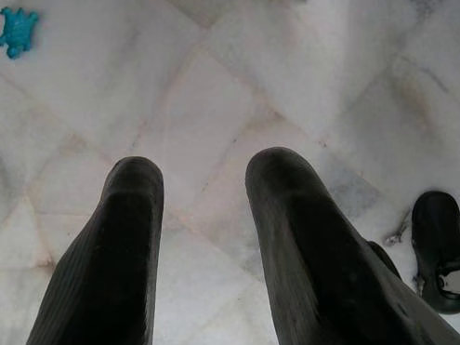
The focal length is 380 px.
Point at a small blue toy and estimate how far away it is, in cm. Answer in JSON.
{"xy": [18, 30], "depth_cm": 69.1}
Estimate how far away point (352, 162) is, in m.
0.641
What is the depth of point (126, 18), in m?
0.684
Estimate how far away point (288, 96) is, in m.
0.655
